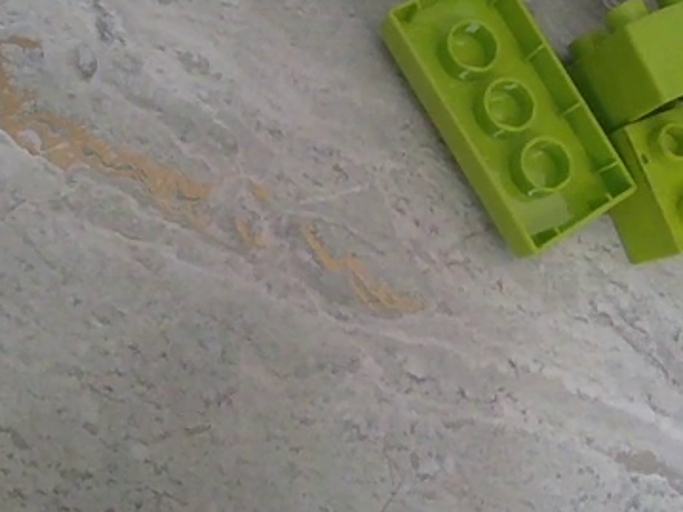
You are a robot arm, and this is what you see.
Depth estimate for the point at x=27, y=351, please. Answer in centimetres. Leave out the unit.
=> 15.1
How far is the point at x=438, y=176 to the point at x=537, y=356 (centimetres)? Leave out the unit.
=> 4.8
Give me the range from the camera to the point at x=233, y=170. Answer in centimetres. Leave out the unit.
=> 16.6
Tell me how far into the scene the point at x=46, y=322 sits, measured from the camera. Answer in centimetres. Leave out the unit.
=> 15.2
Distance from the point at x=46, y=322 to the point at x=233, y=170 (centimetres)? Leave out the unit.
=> 5.0
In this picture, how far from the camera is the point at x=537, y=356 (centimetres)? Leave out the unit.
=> 17.5
